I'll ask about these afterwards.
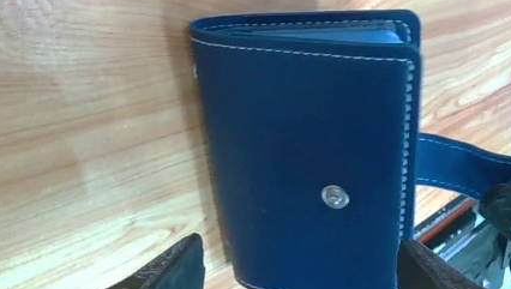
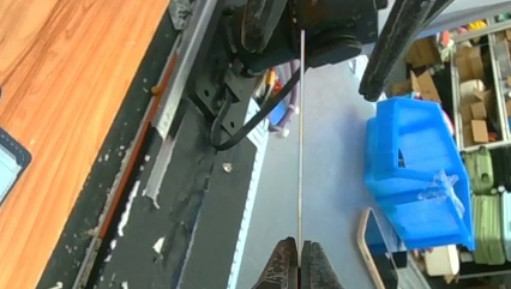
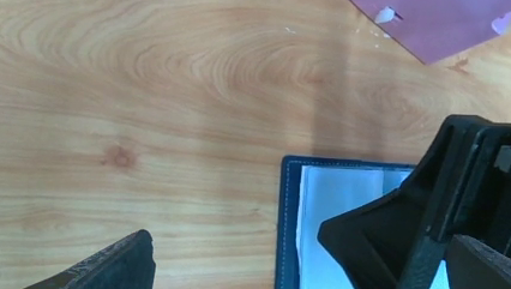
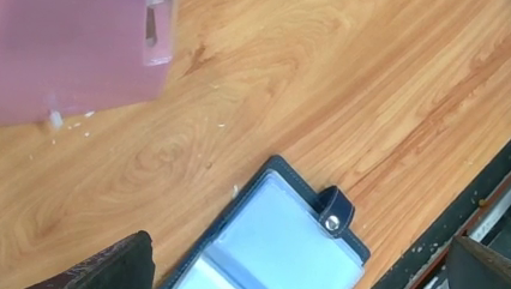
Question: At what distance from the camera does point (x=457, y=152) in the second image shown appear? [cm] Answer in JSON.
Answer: {"value_cm": 84.4}

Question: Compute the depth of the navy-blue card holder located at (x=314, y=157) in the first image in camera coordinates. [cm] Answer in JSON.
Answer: {"value_cm": 16.8}

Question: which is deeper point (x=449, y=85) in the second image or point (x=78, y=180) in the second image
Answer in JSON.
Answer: {"value": "point (x=449, y=85) in the second image"}

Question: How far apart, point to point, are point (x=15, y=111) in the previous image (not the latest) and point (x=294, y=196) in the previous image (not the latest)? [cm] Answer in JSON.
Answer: {"value_cm": 15.4}

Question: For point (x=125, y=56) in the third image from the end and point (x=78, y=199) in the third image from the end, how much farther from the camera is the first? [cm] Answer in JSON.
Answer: {"value_cm": 6.0}

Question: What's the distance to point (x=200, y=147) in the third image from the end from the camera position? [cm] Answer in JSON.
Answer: {"value_cm": 43.0}

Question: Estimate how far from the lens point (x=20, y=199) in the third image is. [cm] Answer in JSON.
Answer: {"value_cm": 24.6}

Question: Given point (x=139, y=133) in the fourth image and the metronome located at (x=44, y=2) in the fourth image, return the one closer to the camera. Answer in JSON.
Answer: {"value": "metronome located at (x=44, y=2) in the fourth image"}

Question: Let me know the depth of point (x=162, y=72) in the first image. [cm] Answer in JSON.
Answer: {"value_cm": 17.5}

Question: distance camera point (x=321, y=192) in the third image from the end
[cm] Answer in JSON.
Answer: {"value_cm": 61.9}

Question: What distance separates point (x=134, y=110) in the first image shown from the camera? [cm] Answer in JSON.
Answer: {"value_cm": 17.1}

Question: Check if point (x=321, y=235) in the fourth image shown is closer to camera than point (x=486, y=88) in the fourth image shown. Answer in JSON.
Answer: {"value": true}

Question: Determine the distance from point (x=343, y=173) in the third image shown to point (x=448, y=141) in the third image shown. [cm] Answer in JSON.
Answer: {"value_cm": 12.9}

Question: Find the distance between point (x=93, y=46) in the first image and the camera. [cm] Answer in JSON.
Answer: {"value_cm": 15.8}

